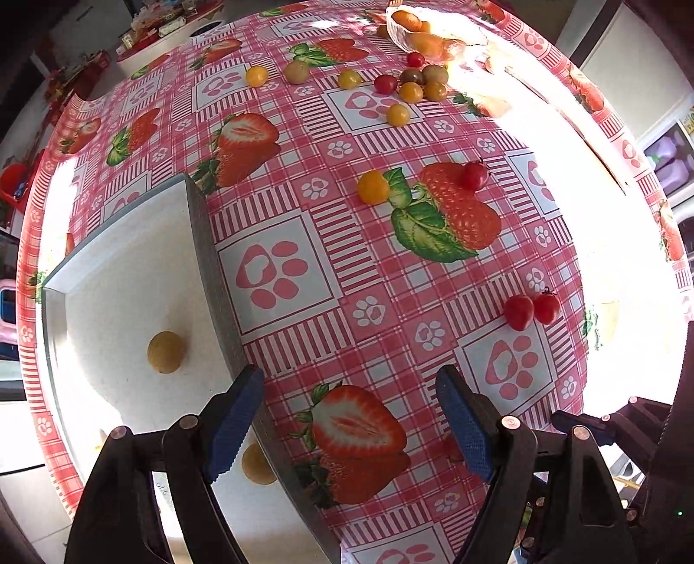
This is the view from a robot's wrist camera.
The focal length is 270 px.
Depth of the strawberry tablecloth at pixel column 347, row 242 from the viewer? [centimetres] around 16.8 centimetres
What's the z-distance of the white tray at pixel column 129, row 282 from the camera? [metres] around 0.158 metres
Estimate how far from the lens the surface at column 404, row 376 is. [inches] around 6.0 inches
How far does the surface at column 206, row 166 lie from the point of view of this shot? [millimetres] around 180 millimetres
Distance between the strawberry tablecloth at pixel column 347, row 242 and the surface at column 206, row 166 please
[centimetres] around 13.9 centimetres
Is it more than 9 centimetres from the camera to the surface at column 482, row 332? yes
